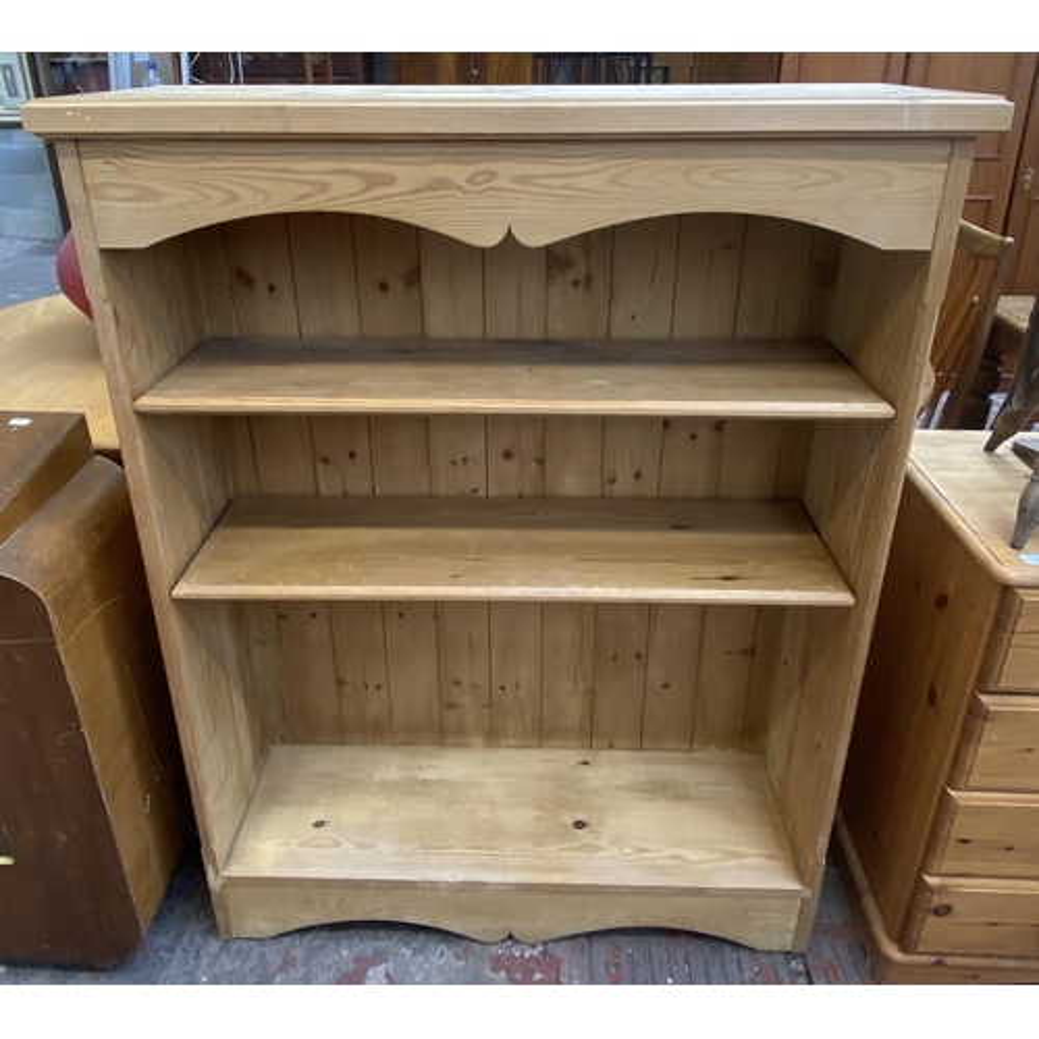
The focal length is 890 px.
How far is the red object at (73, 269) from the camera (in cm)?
185.6
